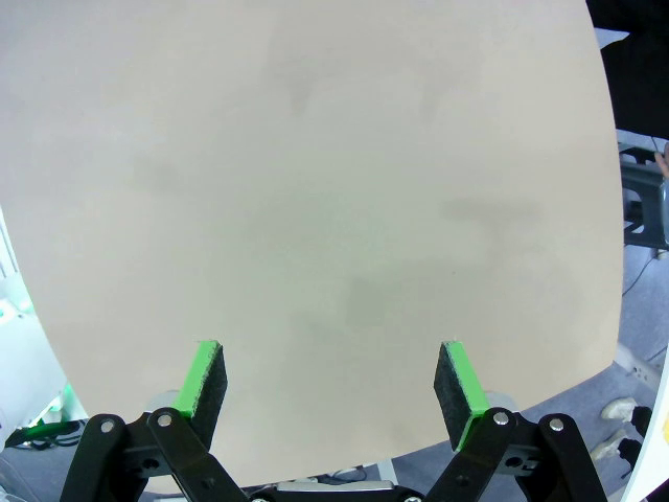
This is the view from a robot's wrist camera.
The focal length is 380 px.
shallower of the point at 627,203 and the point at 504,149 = point at 504,149
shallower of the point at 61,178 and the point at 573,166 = point at 61,178
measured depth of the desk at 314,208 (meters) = 0.285
